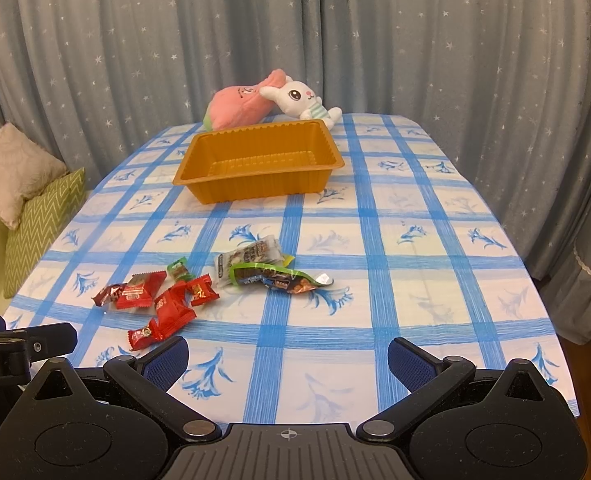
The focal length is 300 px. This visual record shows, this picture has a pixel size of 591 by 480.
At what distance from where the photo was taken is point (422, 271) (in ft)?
1.180

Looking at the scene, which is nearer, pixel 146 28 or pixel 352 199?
pixel 352 199

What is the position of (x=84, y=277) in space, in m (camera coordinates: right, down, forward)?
(-0.321, 0.051, 0.385)

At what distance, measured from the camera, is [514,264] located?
351mm

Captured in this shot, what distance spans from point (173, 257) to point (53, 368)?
0.364 meters

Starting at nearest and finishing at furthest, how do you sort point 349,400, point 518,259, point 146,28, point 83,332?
point 349,400 < point 83,332 < point 518,259 < point 146,28

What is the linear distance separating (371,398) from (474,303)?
0.572 ft

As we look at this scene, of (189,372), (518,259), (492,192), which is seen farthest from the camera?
(492,192)

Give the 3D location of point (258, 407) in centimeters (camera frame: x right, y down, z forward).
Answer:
(-3.2, 14.7, 23.9)

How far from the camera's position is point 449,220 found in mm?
439

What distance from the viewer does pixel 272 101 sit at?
70.8cm

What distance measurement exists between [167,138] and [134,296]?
2.176ft

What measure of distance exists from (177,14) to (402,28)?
697 mm

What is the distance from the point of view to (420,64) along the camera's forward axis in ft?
2.654

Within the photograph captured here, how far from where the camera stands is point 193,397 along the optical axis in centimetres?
24.7

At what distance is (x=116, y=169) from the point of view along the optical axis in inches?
27.18

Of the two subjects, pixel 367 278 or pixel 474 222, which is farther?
pixel 474 222

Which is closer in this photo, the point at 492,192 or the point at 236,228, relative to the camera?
the point at 236,228

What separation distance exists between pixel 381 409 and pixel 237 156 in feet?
1.809

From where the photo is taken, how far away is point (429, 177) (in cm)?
54.3

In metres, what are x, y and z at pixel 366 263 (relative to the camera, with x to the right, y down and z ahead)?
(0.089, 0.029, 0.378)

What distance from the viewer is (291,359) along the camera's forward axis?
279 millimetres

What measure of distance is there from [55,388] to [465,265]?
41.9 cm
